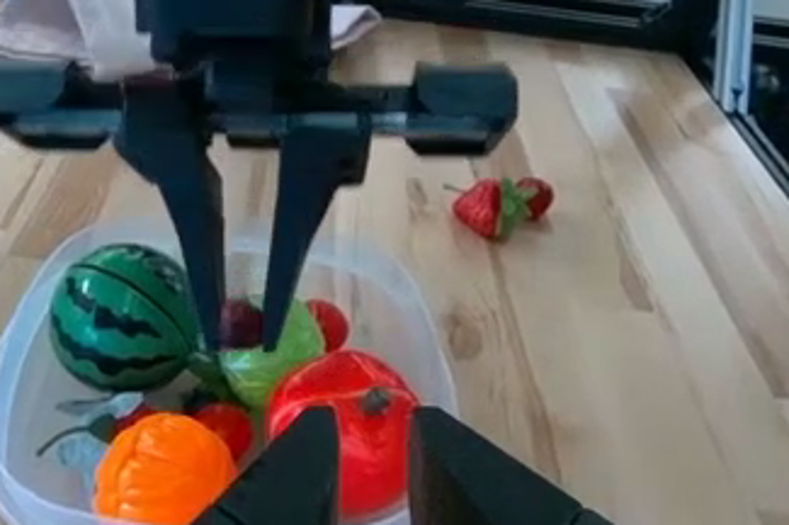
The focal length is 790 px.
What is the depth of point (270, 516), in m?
0.073
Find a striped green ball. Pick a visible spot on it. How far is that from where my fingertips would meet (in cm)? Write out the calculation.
Where the fingertips would meet: at (387, 449), depth ≈ 11.0 cm
Striped green ball: at (122, 312), depth ≈ 30.5 cm
Forward = object depth − fingertip depth = 30.5 − 11.0 = 19.5 cm
Right of the fingertips ≈ -8.5 cm
Down from the fingertips ≈ -1.9 cm
Total distance = √(forward² + right² + down²) = √(19.5² + (-8.5)² + (-1.9)²) = 21.4 cm
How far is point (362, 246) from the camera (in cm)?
44.6
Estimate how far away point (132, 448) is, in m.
0.265
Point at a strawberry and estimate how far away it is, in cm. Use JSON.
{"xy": [489, 207], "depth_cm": 46.5}
